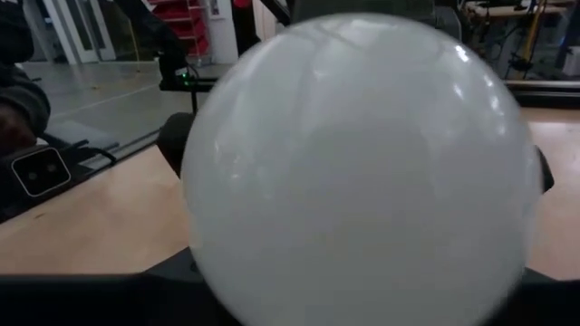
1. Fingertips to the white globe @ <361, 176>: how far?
0.058 m
